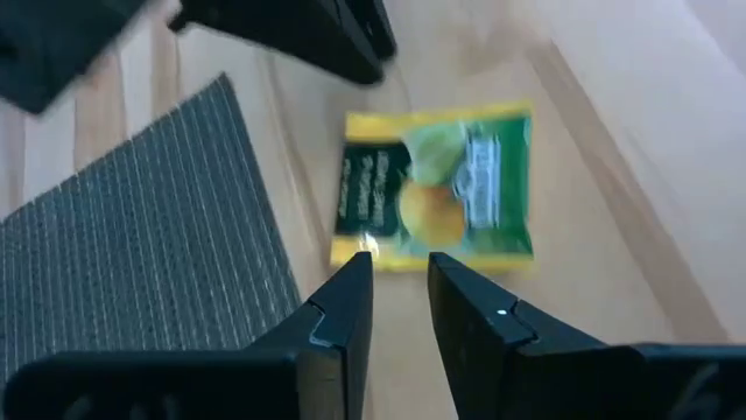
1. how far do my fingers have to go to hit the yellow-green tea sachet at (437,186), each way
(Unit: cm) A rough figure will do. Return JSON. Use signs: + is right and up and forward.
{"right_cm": 2, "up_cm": 1, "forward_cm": 5}
